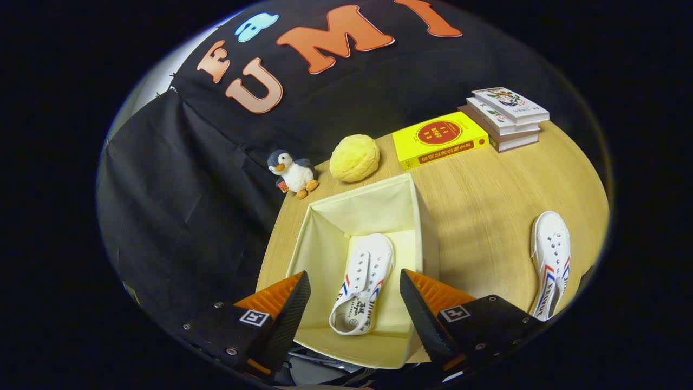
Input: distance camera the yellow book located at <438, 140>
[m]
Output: Around 0.421 m.
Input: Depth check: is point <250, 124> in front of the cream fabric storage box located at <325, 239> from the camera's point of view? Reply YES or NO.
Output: NO
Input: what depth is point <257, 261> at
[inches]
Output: It's 36.7 in away.
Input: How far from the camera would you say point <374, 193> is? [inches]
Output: About 10.5 in from the camera.
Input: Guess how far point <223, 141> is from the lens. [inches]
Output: That's 30.8 in.
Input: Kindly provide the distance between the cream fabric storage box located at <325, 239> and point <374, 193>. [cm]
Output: Close to 14.9 cm.
